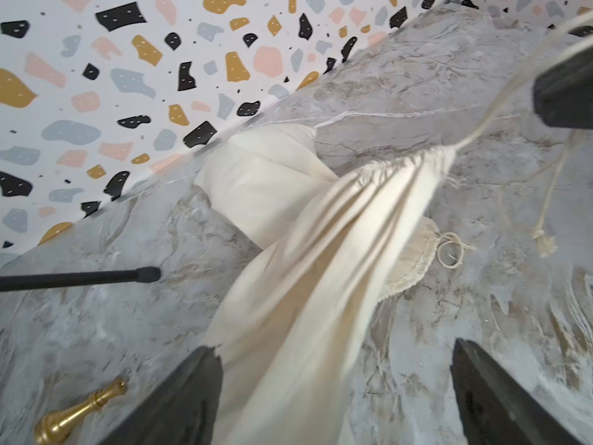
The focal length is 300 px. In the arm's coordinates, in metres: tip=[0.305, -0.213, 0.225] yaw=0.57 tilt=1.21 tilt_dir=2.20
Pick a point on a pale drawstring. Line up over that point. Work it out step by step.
Pale drawstring: pixel (448, 238)
Spot straight below the gripper: (373, 434)
Offset right in the image ≈ 0.099 m
Offset up in the image ≈ 0.166 m
Image right, in the arm's axes = (cos(yaw), sin(yaw)) = (cos(0.57), sin(0.57)) = (0.842, 0.540)
Image up, in the arm's axes = (-sin(yaw), cos(yaw)) = (-0.540, 0.842)
Move = offset right · image right + offset up · image up = 0.099 · (0.842, 0.540) + 0.166 · (-0.540, 0.842) = (-0.006, 0.193) m
Goal = tip + move = (0.305, -0.213) + (-0.006, 0.193) = (0.299, -0.020) m
Length of the move = √((-0.006)² + 0.193²) = 0.193 m
Lined up before the move (within 0.02 m)? 0.193 ≥ 0.02, so no
